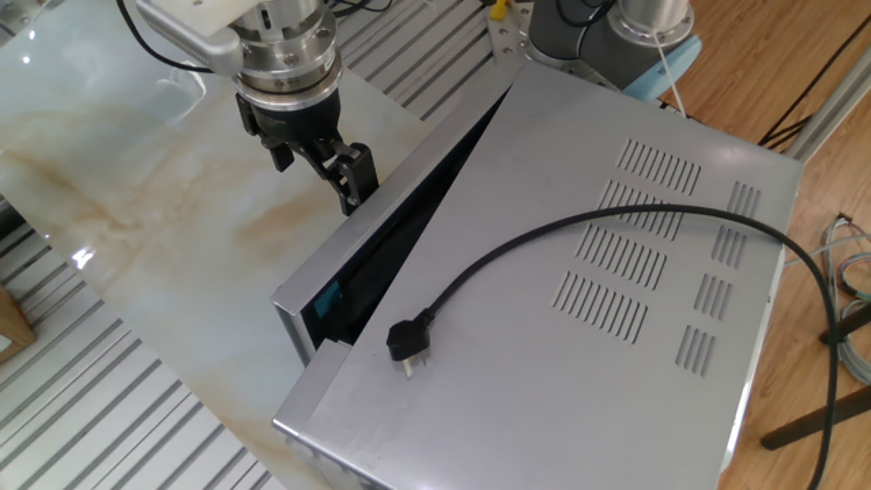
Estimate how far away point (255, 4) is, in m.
0.42
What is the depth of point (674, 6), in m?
0.78
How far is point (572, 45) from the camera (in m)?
0.94
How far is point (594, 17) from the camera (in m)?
0.89
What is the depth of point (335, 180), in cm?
58.0
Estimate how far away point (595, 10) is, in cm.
89.2
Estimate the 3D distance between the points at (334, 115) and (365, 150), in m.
0.04
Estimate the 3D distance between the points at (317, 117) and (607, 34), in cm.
52.0
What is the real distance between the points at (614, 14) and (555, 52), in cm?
14.9
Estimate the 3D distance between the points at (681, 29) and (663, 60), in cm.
4.4
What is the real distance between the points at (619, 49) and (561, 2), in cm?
12.0
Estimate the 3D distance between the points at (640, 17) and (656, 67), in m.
0.08
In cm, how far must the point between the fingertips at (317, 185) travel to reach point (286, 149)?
4.9
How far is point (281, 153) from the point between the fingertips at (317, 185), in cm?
4.9
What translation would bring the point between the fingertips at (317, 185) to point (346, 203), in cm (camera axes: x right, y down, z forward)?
3.5, 2.1, -3.8
